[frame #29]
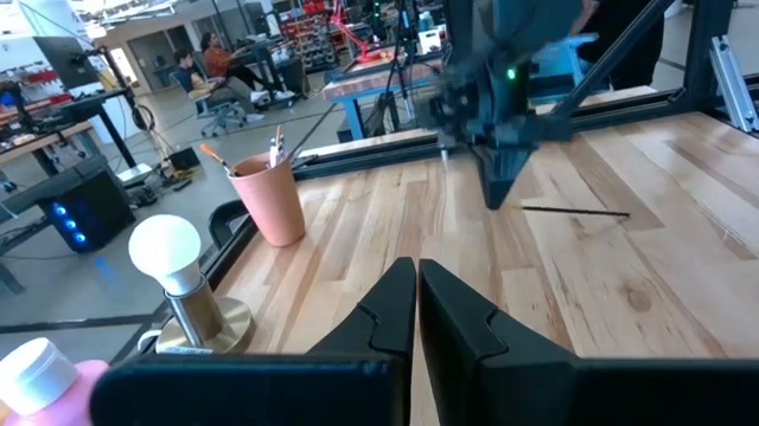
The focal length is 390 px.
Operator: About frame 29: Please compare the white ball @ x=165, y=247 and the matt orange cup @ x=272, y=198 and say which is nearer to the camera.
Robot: The white ball is closest.
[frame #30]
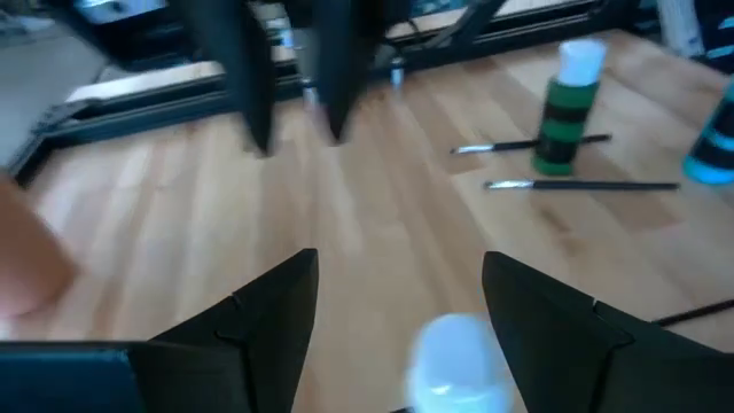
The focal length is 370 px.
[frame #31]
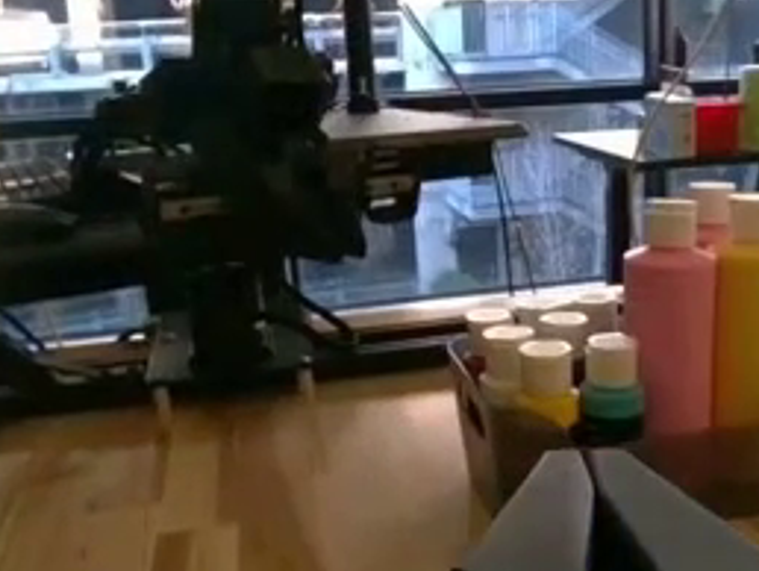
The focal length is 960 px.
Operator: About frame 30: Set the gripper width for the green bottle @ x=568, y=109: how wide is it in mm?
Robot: Something like 31 mm.
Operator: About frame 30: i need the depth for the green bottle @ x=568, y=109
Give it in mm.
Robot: I'd say 261 mm.
